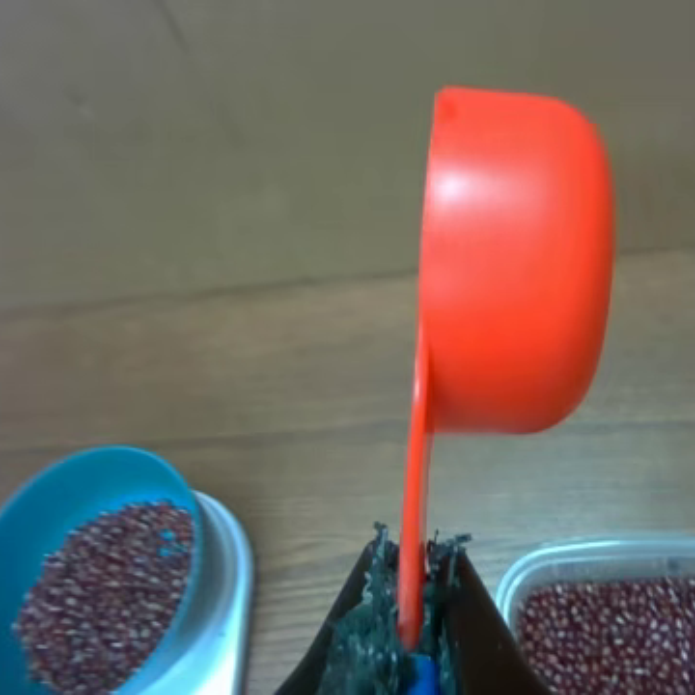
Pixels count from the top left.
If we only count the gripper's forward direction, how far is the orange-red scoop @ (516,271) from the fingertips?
Approximately 0.017 m.

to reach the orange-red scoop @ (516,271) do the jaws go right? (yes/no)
Yes.

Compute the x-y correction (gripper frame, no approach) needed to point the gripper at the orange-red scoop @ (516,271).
0.013 m right and 0.042 m up.

